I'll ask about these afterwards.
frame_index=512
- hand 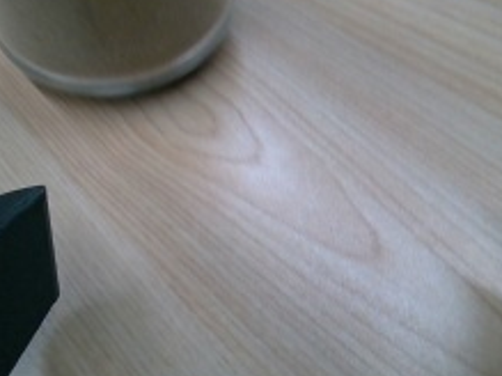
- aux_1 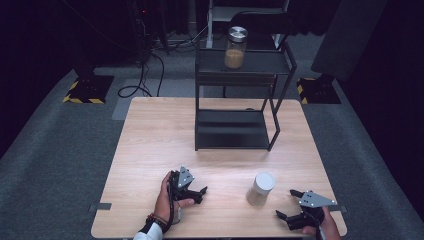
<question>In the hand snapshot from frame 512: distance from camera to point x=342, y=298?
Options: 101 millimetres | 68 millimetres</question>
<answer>101 millimetres</answer>
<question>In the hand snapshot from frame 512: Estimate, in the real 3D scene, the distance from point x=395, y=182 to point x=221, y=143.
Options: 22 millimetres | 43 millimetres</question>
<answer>43 millimetres</answer>
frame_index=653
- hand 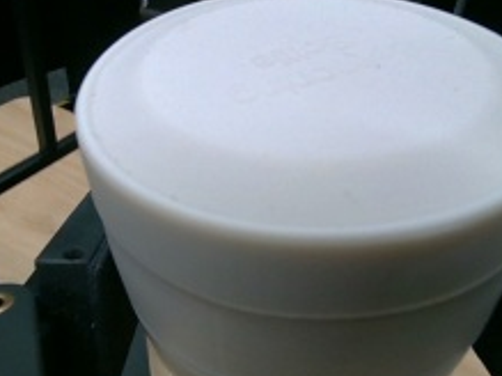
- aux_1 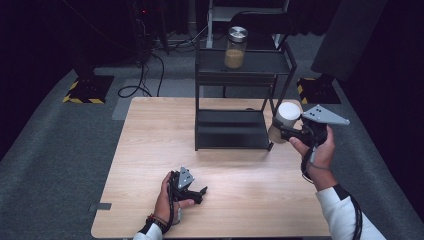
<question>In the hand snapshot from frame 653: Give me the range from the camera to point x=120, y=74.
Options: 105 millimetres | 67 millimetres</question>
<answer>67 millimetres</answer>
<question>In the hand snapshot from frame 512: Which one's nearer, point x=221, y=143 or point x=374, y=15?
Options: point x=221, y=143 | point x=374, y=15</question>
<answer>point x=221, y=143</answer>
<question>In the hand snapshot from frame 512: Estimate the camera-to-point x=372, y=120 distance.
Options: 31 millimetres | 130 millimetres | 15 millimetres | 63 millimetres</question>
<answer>130 millimetres</answer>
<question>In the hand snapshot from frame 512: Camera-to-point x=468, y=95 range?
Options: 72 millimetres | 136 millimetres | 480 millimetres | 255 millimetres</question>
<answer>136 millimetres</answer>
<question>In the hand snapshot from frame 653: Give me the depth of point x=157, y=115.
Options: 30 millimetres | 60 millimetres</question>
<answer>60 millimetres</answer>
